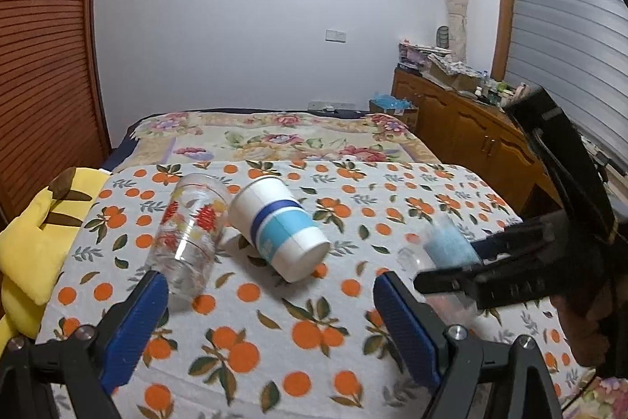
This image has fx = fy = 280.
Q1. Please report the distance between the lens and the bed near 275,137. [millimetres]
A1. Estimated at 1177 mm.

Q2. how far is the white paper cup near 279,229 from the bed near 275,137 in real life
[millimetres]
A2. It comes to 989 mm.

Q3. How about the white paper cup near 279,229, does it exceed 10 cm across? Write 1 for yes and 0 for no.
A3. 0

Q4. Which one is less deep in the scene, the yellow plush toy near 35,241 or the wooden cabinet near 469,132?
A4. The yellow plush toy sits closer.

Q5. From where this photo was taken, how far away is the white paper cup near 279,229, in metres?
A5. It's roughly 0.231 m from the lens.

